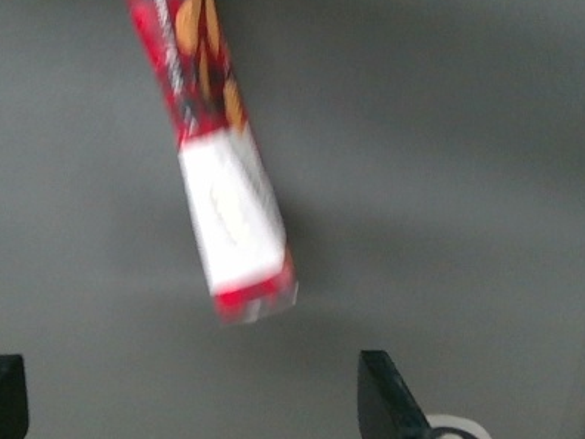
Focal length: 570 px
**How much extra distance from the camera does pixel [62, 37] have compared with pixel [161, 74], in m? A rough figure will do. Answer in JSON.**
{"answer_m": 0.08}

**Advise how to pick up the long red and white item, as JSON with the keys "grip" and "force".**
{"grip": "across its narrow width, near the middle", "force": "gentle, to avoid crushing it"}

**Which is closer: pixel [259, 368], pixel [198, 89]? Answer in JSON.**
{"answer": "pixel [198, 89]"}

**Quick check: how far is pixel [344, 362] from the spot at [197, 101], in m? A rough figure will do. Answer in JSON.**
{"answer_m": 0.22}

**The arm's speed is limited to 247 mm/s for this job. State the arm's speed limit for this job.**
247 mm/s

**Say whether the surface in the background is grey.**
Yes, it is grey.

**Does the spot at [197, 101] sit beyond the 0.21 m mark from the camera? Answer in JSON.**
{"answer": true}

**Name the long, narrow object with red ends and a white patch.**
A packaged snack, likely a bar

